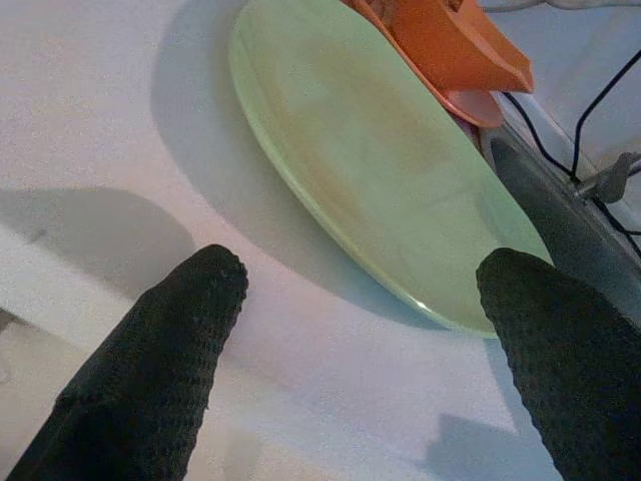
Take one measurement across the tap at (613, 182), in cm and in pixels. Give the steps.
Physical span ≈ 4.0 cm
Opposite edges: (604, 169), (622, 194)
Apparent span = √((622 - 604)² + (194 - 169)²) = 31 px
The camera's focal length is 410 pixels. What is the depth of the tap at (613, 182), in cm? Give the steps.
Depth = focal length × physical span / apparent span = 410 × 4.0 / 31 = 52.9 cm
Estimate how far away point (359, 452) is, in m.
0.129
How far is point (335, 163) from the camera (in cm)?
18.0
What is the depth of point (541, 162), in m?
0.546
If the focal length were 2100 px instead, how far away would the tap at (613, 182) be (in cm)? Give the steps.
Depth = focal length × physical span / apparent span = 2100 × 4.0 / 31 = 271.0 cm
